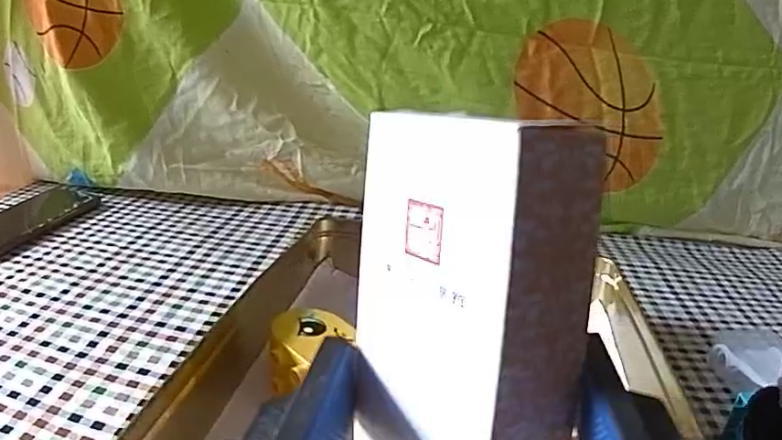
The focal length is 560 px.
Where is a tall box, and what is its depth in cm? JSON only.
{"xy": [477, 296], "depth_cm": 8.9}
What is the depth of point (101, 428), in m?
0.202
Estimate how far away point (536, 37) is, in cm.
47.7
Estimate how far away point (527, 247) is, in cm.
8.6
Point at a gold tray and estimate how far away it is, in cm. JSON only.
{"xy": [185, 388], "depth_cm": 18.9}
